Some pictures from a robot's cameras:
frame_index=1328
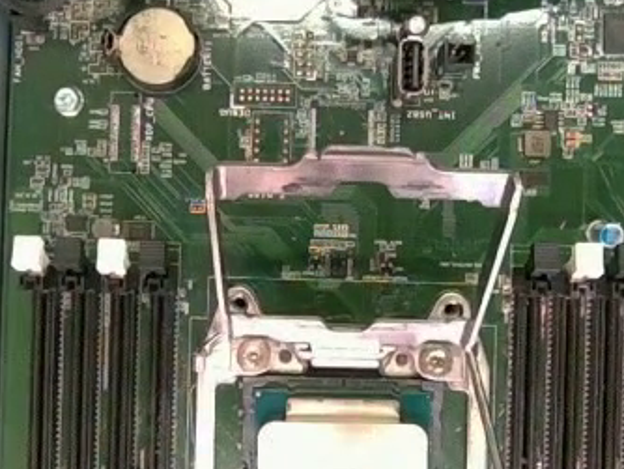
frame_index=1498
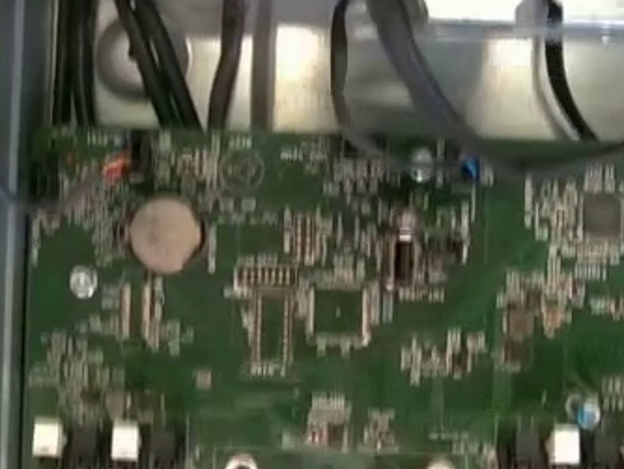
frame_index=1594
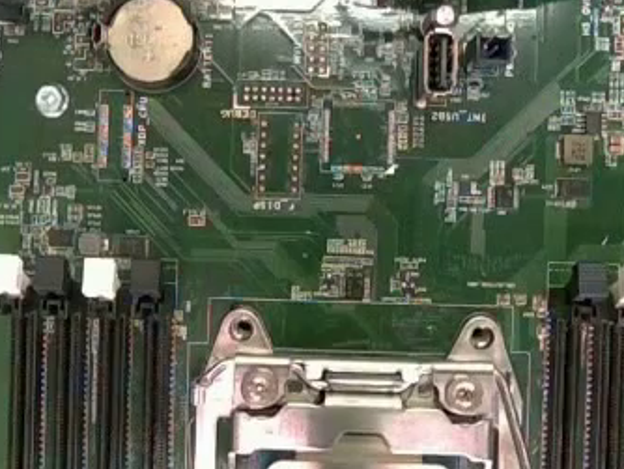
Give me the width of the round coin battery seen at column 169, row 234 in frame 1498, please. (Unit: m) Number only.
0.021
